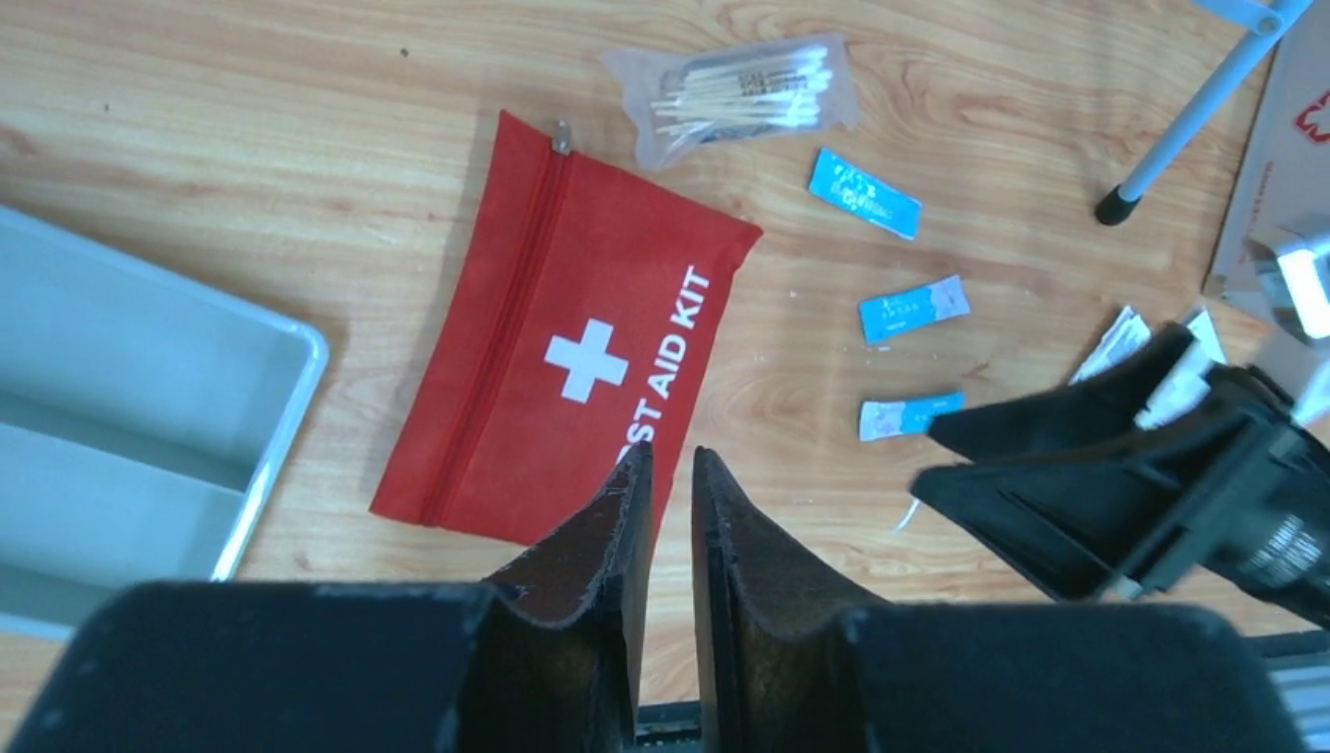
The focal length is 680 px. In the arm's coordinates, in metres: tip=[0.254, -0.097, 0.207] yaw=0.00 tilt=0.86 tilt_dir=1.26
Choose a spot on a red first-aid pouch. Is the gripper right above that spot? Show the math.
Red first-aid pouch: at (570, 356)
Going straight down, the gripper lands at: (550, 392)
Error right in the picture ≈ 0.008 m
Error up in the picture ≈ 0.016 m
Picture right, in the arm's axes = (cos(yaw), sin(yaw)) = (cos(0.00), sin(0.00)) = (1.000, 0.000)
Picture up, in the arm's axes = (-sin(yaw), cos(yaw)) = (0.000, 1.000)
Move = error right * picture right + error up * picture up = 0.008 * (1.000, 0.000) + 0.016 * (0.000, 1.000) = (0.008, 0.016) m
Target = tip + move = (0.254, -0.097) + (0.008, 0.016) = (0.262, -0.081) m
Distance to move = sqrt(0.008^2 + 0.016^2) = 0.018 m
Lined up (within 0.02 m)? 0.018 < 0.02, so yes
